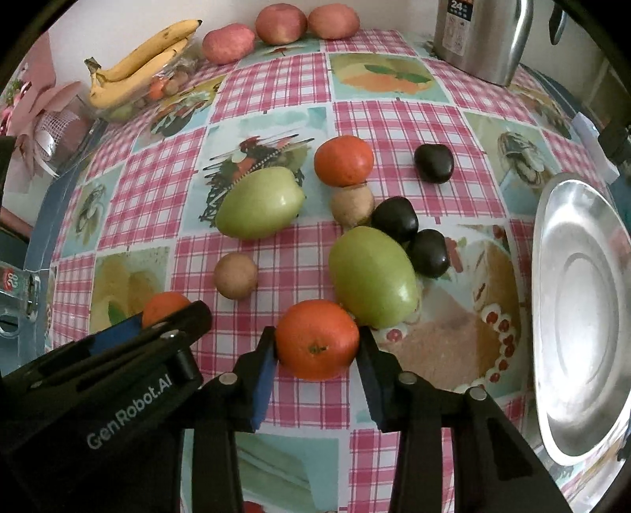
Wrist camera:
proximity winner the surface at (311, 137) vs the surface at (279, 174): The surface at (279, 174)
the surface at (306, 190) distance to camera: 15.6cm
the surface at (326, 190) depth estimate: 15.3cm
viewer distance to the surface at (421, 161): 13.3cm
